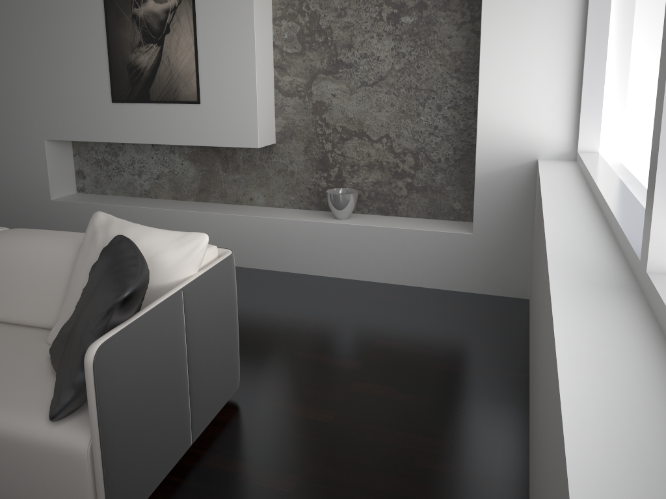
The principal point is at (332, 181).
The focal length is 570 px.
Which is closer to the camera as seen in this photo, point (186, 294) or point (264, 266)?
point (186, 294)

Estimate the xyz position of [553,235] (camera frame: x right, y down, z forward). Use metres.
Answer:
(0.70, 0.17, 1.83)

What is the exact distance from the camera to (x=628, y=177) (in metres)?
2.79

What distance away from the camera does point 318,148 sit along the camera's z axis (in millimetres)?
4078

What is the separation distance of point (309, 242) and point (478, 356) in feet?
4.84

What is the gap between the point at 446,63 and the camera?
369 centimetres

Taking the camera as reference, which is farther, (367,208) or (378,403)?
(367,208)

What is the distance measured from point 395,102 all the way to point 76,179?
2812 mm

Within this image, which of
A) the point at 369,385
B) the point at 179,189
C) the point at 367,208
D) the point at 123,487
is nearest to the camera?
the point at 123,487

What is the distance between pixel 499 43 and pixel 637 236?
1.95m

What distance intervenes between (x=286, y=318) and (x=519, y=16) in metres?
2.17

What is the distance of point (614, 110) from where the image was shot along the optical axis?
10.4ft

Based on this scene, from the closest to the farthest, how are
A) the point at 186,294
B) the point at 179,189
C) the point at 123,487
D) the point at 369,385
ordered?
the point at 123,487
the point at 186,294
the point at 369,385
the point at 179,189

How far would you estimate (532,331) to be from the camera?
8.21 ft

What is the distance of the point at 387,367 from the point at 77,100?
3.10 meters

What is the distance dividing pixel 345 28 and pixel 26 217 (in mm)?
3047

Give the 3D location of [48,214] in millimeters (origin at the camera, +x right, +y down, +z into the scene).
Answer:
(-2300, 269, 4629)

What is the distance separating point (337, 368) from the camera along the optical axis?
8.94 ft

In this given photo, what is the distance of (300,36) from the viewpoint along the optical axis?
13.0 ft

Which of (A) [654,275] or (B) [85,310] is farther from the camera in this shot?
(B) [85,310]

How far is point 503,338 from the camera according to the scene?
119 inches

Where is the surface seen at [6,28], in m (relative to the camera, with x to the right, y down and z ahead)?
(-2.52, -1.17, 4.42)

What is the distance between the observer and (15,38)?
4409 millimetres
